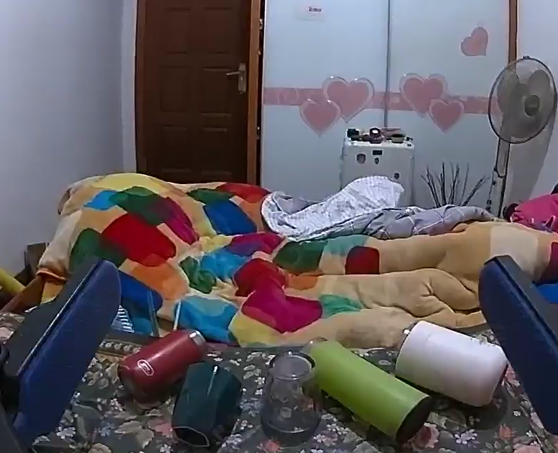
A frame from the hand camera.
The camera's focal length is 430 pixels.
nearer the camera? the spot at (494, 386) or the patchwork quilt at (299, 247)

the spot at (494, 386)

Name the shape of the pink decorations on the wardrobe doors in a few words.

Heart shapes

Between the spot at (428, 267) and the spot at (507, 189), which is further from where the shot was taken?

the spot at (507, 189)

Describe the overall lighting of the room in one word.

Dim

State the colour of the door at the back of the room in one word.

Brown

